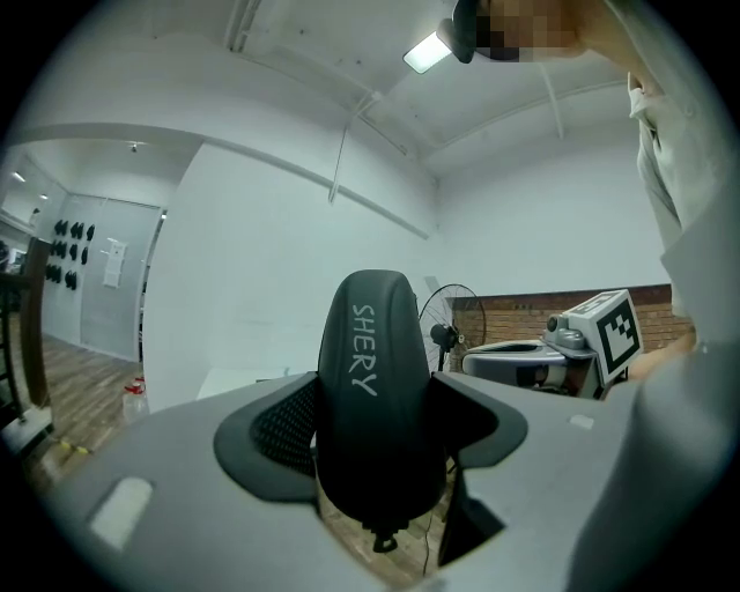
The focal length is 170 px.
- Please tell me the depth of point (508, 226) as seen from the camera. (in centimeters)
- 136.3 cm
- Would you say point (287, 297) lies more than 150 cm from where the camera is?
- nope
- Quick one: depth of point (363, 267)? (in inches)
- 52.1 in
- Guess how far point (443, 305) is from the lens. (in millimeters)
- 1785 mm
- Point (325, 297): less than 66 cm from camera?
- nope
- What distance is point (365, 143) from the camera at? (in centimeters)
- 130.4 cm
